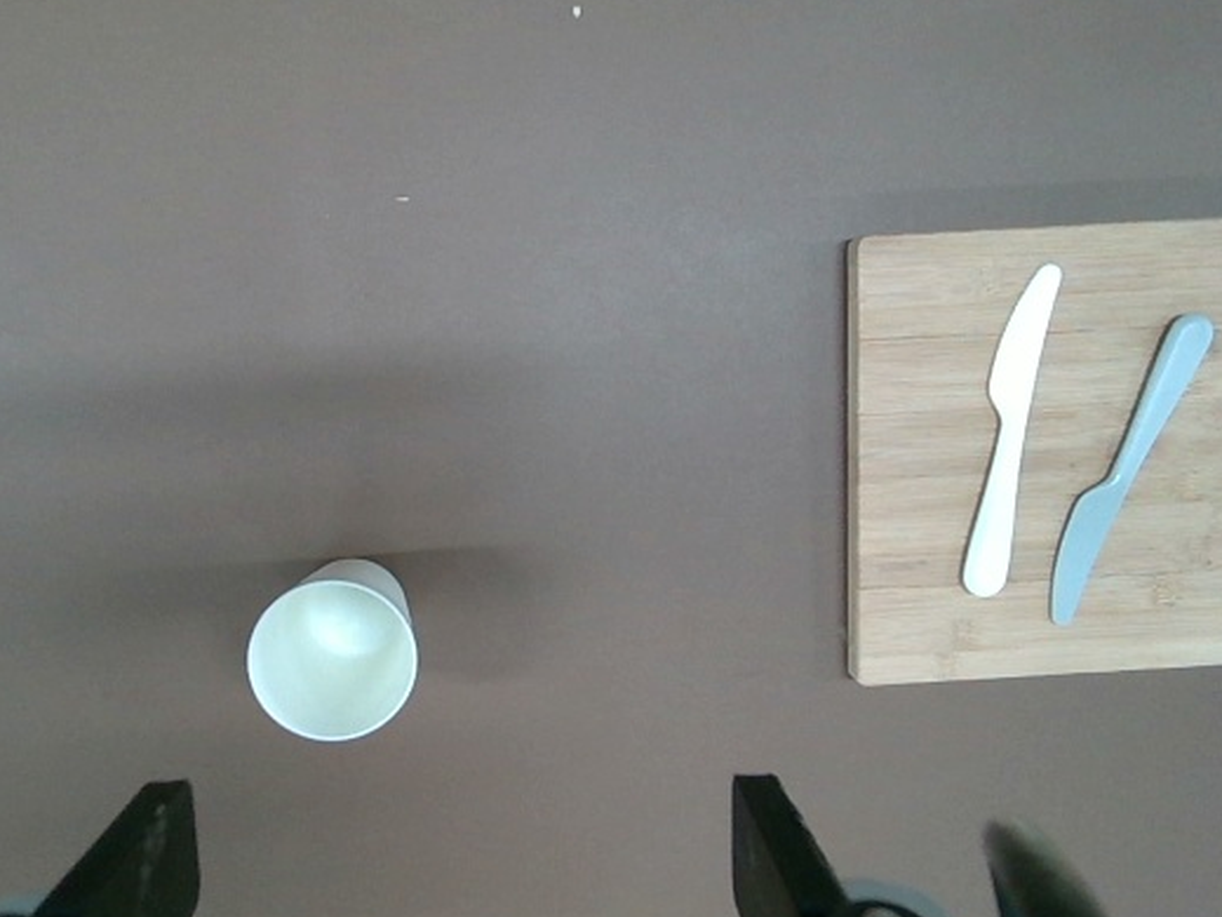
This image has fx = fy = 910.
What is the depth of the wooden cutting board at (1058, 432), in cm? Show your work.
True size: about 23.6 cm
Endpoints: (1058, 229), (1058, 671)
Size in pixels = 671 - 229 = 442 px
Depth = focal length * true size / size in pixels = 910 * 23.6 / 442 = 48.6 cm
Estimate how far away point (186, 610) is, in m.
0.488
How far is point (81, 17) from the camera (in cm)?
44.6
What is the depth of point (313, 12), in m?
0.448
